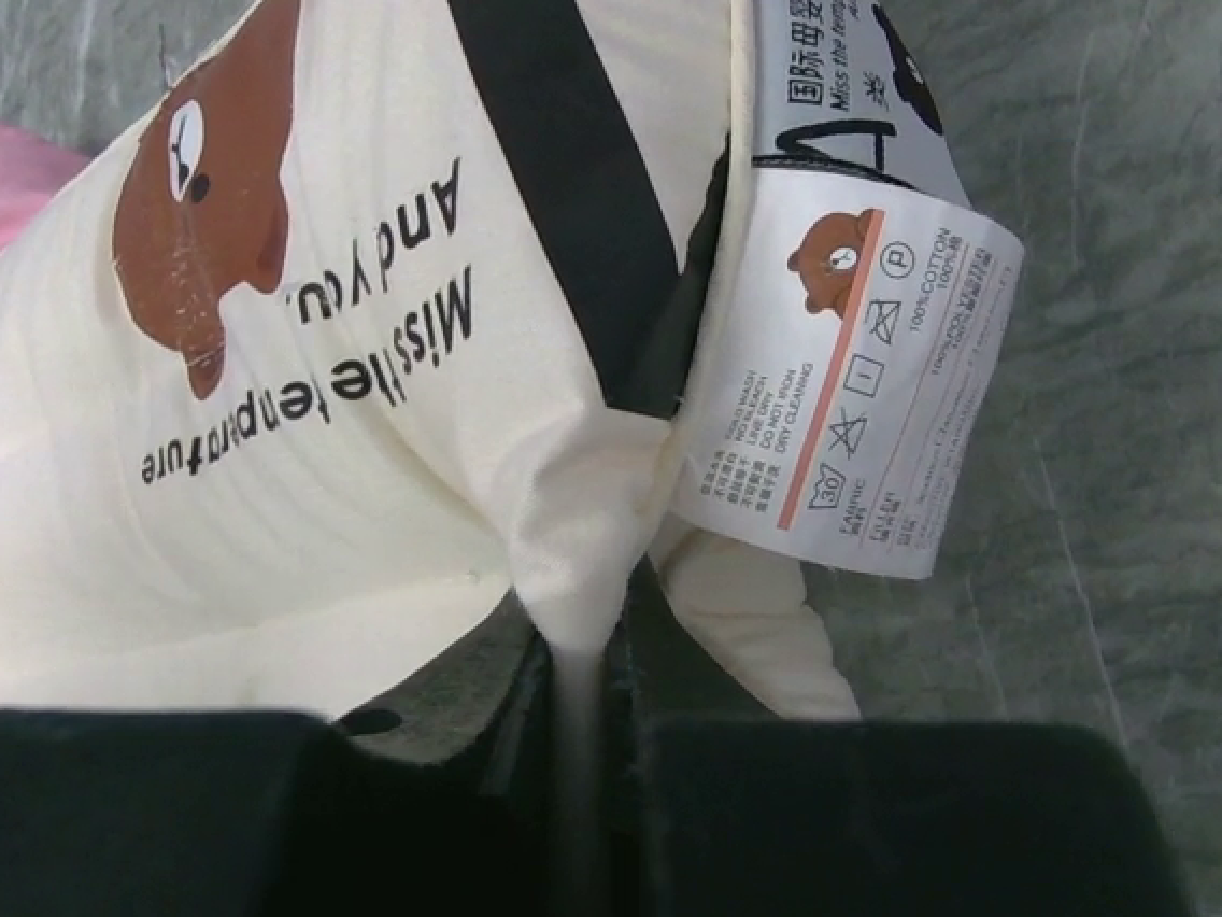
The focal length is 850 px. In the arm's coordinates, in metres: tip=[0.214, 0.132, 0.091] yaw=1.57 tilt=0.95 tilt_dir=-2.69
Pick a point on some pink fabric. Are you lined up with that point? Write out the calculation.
Pink fabric: at (1, 173)
Where the gripper would land if lowered straight down: (774, 520)
Gap right in the image ≈ -0.301 m
Gap up in the image ≈ 0.122 m
Image right, in the arm's axes = (cos(yaw), sin(yaw)) = (cos(1.57), sin(1.57)) = (0.001, 1.000)
Image up, in the arm's axes = (-sin(yaw), cos(yaw)) = (-1.000, 0.001)
Move = gap right * image right + gap up * image up = -0.301 * (0.001, 1.000) + 0.122 * (-1.000, 0.001) = (-0.122, -0.301) m
Target = tip + move = (0.214, 0.132) + (-0.122, -0.301) = (0.092, -0.169) m
Distance to move = sqrt((-0.122)^2 + (-0.301)^2) = 0.325 m
Lined up (within 0.02 m)? 0.325 >= 0.02, so no
